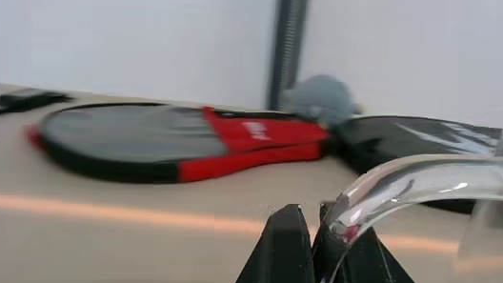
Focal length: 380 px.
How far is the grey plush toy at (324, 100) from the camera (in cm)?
43.5
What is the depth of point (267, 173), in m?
0.327
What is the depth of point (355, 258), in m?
0.070
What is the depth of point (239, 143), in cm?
34.0
